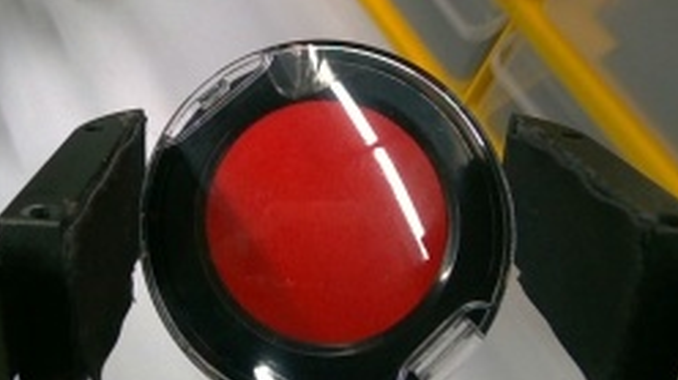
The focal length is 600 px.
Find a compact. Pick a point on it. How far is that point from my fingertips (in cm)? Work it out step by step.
Where the fingertips would meet: pixel (311, 141), depth ≈ 11.2 cm
Compact: pixel (326, 233), depth ≈ 8.3 cm
Ahead = object depth − fingertip depth = 8.3 − 11.2 = -2.9 cm
Right of the fingertips ≈ 0.0 cm
Down from the fingertips ≈ 1.1 cm
Straight-line distance = √(ahead² + right² + down²) = √((-2.9)² + 0.0² + 1.1²) = 3.1 cm
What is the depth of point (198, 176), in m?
0.084
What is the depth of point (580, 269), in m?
0.076
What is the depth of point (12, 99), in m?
0.346
